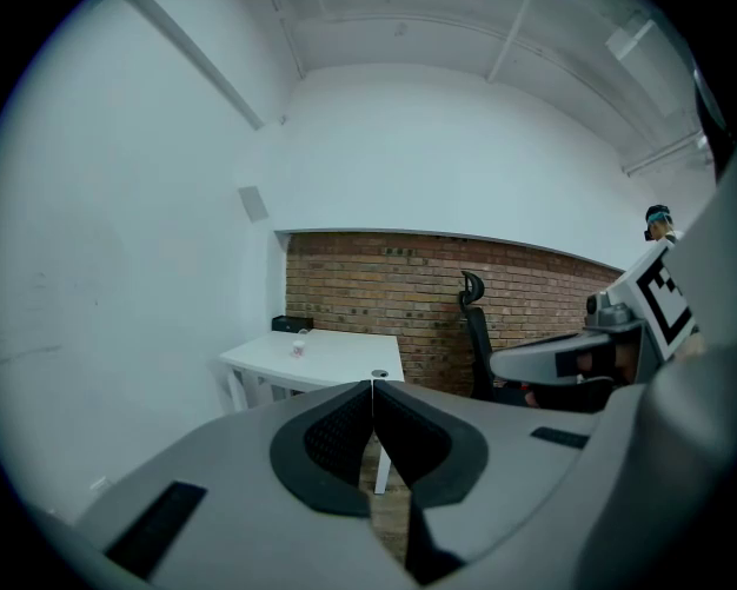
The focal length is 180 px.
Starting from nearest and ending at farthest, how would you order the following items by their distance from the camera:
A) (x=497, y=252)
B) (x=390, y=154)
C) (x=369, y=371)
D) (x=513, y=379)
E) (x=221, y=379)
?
(x=513, y=379) → (x=369, y=371) → (x=221, y=379) → (x=390, y=154) → (x=497, y=252)

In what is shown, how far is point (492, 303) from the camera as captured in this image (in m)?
1.08

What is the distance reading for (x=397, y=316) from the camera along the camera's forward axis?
114.4 cm

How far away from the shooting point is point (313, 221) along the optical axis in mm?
1004

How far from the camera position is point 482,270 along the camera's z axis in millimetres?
1078

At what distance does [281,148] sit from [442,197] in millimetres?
1141

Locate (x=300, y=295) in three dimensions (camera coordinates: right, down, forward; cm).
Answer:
(-47.2, 0.0, 119.6)

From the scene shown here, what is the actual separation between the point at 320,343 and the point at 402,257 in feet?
2.37

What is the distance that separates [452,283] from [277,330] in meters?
1.18

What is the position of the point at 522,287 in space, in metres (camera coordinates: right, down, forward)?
(1.112, -0.050, 1.054)

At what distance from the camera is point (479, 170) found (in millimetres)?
889

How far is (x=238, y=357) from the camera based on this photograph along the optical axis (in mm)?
647

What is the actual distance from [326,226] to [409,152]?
70.1 cm

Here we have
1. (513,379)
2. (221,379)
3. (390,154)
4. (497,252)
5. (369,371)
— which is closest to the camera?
(513,379)

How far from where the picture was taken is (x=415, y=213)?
94.8 cm

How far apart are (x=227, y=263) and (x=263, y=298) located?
29.8 cm

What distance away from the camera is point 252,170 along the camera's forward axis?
882mm

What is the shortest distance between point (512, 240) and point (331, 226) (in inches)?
44.28

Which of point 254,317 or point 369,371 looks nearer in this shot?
point 369,371

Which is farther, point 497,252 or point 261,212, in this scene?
point 497,252

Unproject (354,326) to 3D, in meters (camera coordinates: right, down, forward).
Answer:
(-0.090, 0.213, 1.173)

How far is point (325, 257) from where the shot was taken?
116.6 cm

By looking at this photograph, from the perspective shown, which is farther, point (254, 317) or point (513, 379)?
point (254, 317)
